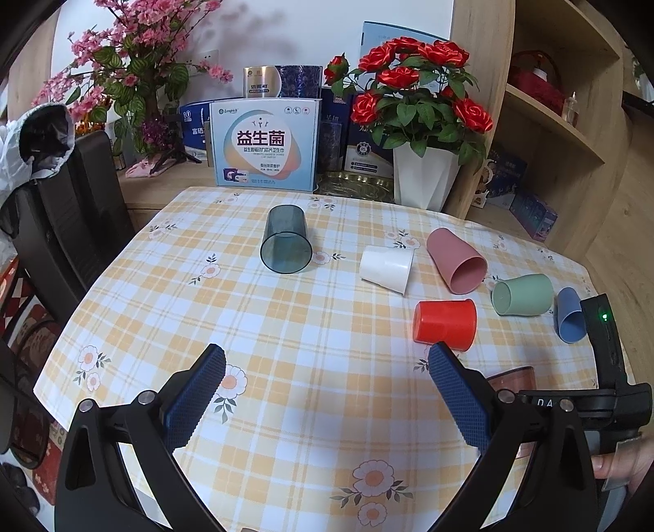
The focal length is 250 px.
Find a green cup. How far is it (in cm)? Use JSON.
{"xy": [522, 295], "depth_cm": 29.1}
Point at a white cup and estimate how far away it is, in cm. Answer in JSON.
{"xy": [386, 268], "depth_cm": 31.0}
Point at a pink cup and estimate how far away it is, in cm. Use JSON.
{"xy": [456, 260], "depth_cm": 32.1}
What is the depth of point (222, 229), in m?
0.417
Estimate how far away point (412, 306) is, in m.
0.326
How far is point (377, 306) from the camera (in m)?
0.321
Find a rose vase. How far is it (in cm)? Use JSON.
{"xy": [423, 180], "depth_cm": 47.5}
